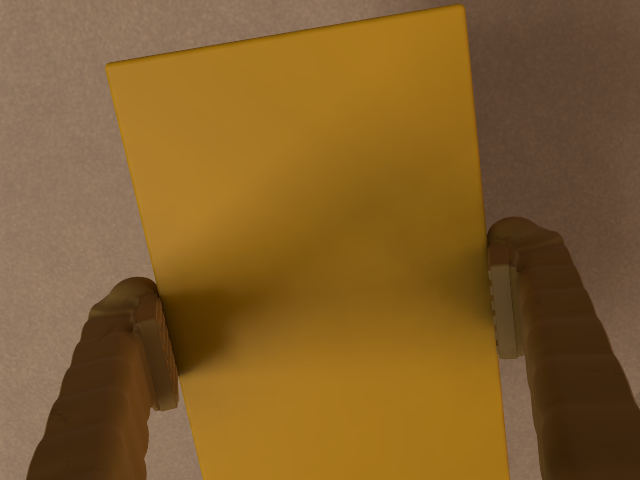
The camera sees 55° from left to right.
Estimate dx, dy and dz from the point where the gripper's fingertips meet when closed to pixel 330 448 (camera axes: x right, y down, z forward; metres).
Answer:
(0.001, 0.057, 0.001)

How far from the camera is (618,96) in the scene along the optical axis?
0.40 meters

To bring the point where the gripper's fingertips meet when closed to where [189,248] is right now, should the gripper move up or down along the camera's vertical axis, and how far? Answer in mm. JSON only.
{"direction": "up", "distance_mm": 20}

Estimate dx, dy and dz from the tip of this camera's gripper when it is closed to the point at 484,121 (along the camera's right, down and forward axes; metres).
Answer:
(0.105, -0.100, 0.170)

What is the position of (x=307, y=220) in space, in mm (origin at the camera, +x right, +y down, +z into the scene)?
(-4, -7, 211)

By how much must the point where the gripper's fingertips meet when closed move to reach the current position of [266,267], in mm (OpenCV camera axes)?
(-22, -13, -17)

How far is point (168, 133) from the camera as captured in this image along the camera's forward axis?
204 millimetres

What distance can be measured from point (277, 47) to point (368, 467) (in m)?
0.16

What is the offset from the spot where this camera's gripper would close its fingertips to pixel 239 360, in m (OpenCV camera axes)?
(-0.033, 0.022, -0.008)

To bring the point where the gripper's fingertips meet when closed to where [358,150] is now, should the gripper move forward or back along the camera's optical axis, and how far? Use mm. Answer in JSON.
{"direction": "back", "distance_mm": 27}

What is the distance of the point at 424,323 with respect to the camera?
221 mm

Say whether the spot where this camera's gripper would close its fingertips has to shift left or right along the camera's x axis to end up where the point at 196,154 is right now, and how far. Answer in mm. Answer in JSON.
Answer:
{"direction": "left", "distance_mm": 45}

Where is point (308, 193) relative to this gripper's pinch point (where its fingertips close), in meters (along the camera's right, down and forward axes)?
(-0.007, -0.038, -0.024)

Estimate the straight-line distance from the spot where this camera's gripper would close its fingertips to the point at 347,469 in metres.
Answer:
0.07

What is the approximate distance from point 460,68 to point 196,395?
149 millimetres

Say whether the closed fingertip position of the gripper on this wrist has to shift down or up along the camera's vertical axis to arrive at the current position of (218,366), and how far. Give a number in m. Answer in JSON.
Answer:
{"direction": "down", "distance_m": 0.024}

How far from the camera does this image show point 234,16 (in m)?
0.39

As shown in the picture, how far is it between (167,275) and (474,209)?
0.359 ft

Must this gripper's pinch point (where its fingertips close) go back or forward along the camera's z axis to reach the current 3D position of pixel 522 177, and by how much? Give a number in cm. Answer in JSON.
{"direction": "forward", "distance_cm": 17.9}

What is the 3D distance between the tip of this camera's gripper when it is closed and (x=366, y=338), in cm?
2.2
